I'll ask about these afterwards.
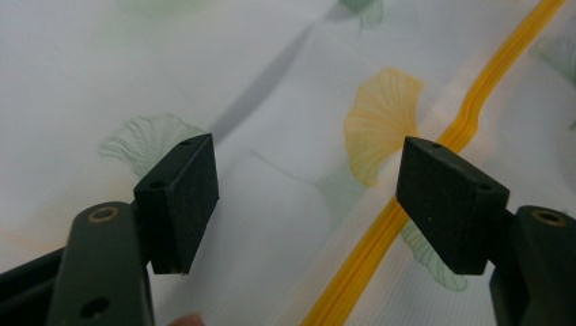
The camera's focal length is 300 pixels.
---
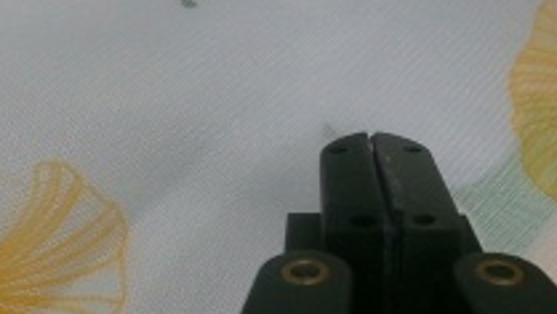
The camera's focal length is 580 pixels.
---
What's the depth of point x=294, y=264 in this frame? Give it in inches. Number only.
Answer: 2.9
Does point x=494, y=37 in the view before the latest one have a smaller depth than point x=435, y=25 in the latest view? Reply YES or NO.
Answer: NO.
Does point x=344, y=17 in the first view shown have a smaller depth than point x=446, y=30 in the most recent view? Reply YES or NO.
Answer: NO.
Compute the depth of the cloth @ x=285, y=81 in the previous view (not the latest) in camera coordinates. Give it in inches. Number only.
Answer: 5.4
